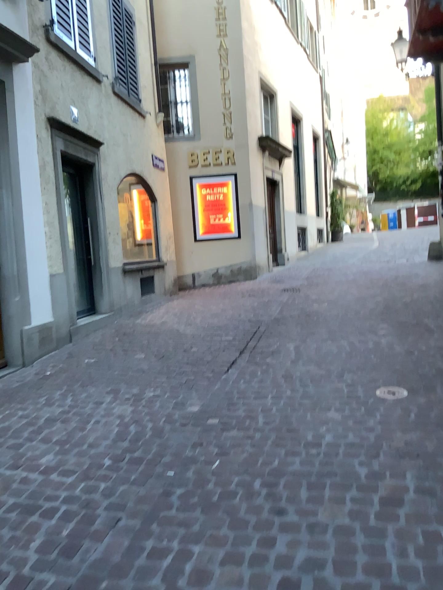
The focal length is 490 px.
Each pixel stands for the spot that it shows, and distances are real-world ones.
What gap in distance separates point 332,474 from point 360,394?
3.67 ft

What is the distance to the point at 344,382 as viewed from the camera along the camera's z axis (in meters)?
3.67

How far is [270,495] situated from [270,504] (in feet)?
0.24

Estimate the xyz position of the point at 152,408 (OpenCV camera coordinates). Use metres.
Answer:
(-0.48, 0.85, 3.49)

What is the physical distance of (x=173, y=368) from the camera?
4.34 m

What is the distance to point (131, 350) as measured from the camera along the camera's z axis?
15.9ft

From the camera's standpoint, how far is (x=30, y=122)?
4.51 metres

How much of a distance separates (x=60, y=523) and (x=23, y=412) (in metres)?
1.44

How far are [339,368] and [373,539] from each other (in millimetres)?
2142

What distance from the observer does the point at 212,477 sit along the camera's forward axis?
249cm

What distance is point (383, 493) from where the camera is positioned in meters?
2.21

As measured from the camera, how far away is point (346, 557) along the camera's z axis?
180cm

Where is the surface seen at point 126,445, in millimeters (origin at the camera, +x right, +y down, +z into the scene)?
(-561, 938, 2941)

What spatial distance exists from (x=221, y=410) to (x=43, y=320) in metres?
2.34

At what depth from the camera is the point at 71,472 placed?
103 inches

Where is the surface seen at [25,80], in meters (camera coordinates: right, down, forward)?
(-1.77, -1.88, 4.44)

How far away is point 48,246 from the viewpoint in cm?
500

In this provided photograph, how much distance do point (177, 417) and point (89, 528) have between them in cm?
121

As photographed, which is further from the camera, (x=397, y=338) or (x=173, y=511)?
(x=397, y=338)
